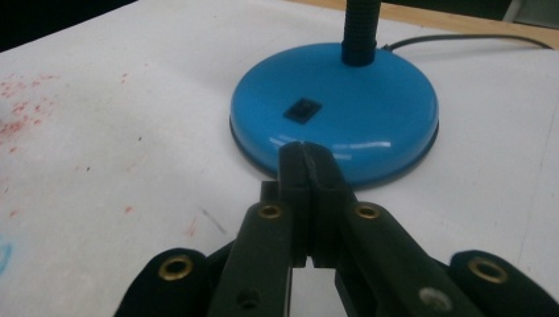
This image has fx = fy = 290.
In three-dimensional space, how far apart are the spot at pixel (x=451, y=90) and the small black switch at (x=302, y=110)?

5.1 inches

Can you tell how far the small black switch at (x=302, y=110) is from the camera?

7.0 inches

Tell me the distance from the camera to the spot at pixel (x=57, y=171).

7.7 inches

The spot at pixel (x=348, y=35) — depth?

7.8 inches

